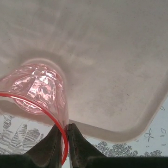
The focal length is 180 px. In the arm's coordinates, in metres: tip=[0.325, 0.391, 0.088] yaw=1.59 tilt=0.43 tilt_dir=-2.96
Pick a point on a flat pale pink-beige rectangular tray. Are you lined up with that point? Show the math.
Flat pale pink-beige rectangular tray: pixel (127, 62)
Going straight down, the gripper lands at: (71, 93)
Error right in the picture: about 0.060 m
Error up in the picture: about 0.037 m
Picture right, in the arm's axes = (cos(yaw), sin(yaw)) = (cos(1.59), sin(1.59)) = (-0.019, 1.000)
Picture up, in the arm's axes = (-sin(yaw), cos(yaw)) = (-1.000, -0.019)
Move = error right * picture right + error up * picture up = 0.060 * (-0.019, 1.000) + 0.037 * (-1.000, -0.019) = (-0.038, 0.059) m
Target = tip + move = (0.325, 0.391) + (-0.038, 0.059) = (0.287, 0.450) m
Length of the move = sqrt((-0.038)^2 + 0.059^2) = 0.070 m
Lined up (within 0.02 m)? 0.070 >= 0.02, so no
